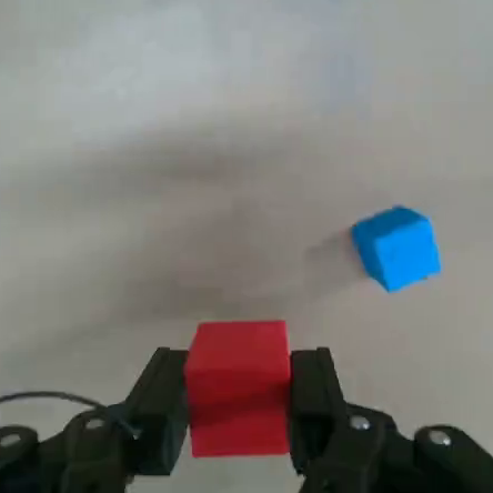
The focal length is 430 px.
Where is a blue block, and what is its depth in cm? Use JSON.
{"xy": [394, 242], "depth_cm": 24.2}
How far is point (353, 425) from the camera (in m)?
0.100
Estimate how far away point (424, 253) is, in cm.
24.8
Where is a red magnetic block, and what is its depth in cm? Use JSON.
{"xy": [237, 371], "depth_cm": 12.3}
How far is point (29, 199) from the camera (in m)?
0.226
